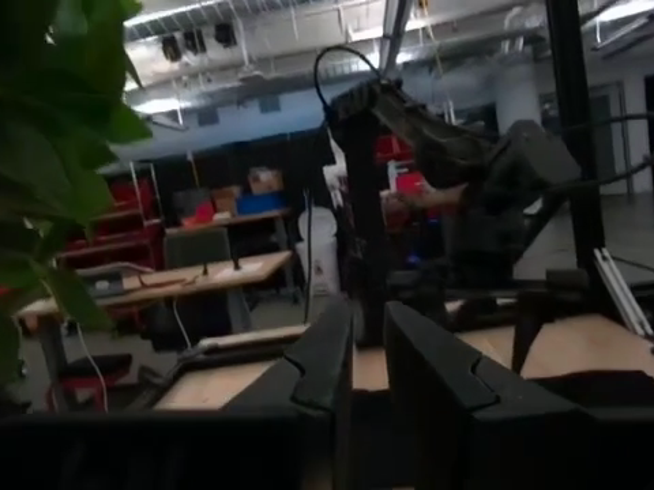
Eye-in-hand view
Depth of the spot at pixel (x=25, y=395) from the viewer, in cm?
308.3 cm.
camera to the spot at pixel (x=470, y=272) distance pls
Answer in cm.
42.9 cm.
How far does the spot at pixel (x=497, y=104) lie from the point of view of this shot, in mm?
4993 mm.
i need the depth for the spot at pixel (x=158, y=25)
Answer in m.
4.398 m.
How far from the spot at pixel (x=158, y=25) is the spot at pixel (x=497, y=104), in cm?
371.8 cm.
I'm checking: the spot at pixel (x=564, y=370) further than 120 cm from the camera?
No.
